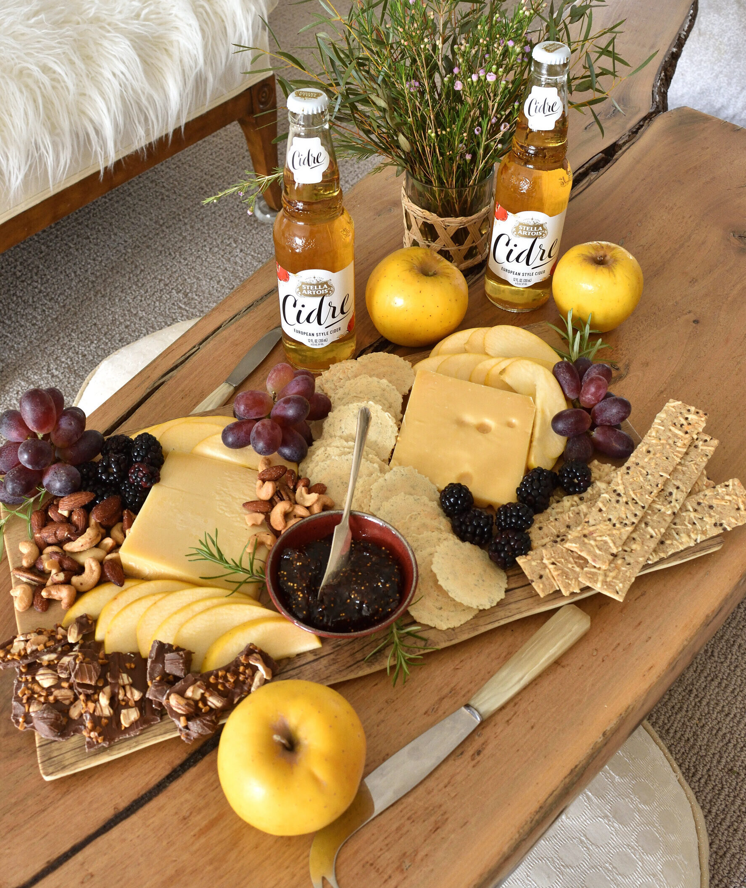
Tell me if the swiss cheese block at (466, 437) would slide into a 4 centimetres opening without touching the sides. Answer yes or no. no
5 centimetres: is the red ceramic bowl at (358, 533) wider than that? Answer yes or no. yes
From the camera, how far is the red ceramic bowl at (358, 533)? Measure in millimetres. Around 722 millimetres.
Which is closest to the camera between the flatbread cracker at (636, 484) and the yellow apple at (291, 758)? The yellow apple is nearer the lens.
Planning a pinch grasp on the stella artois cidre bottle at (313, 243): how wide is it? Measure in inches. Around 2 inches across.
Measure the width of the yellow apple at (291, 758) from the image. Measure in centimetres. Just about 8 centimetres.
